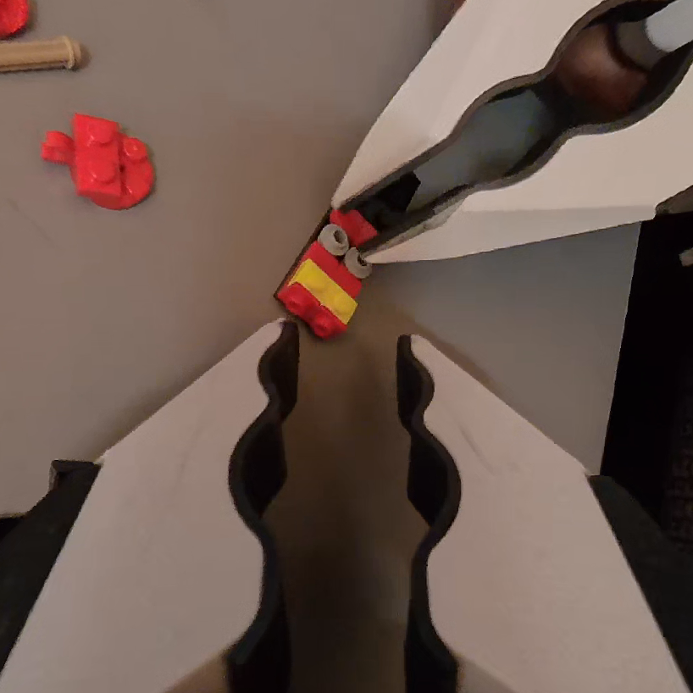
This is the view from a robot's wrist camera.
Between the surface at (642, 360) and the surface at (113, 560), the more distant from the lens is the surface at (642, 360).
The distance from the camera to the surface at (463, 531) is 0.083 m.
The surface at (655, 454) has a depth from the camera of 0.226 m.
The distance between the lens and the surface at (263, 150) is 0.171 m.
Between the surface at (22, 417) and the surface at (442, 163), the nearer to the camera turns out to be the surface at (22, 417).
distance from the surface at (263, 150) to the surface at (655, 454) is roughly 0.160 m
The surface at (113, 560) and the surface at (22, 417) sit about 0.056 m from each other.
